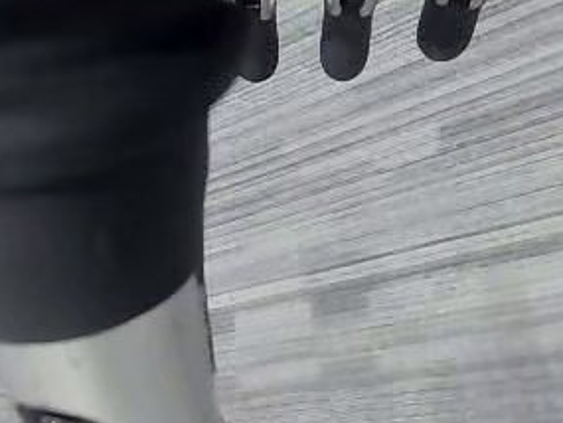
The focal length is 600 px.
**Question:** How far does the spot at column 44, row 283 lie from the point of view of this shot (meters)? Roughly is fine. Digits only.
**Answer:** 0.06

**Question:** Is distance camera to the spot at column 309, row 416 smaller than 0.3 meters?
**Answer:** No.

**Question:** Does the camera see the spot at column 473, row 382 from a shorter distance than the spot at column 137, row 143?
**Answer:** No.

